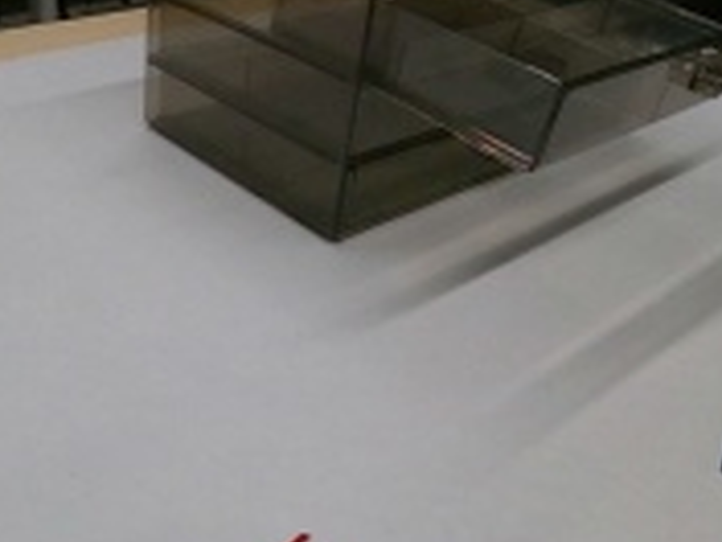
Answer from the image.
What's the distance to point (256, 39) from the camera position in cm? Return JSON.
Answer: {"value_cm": 35.9}
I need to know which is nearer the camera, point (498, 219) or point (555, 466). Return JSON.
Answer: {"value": "point (555, 466)"}
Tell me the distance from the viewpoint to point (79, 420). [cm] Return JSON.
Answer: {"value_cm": 25.7}
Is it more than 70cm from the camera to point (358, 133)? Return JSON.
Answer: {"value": false}
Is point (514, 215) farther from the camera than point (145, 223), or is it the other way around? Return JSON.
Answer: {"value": "point (514, 215)"}
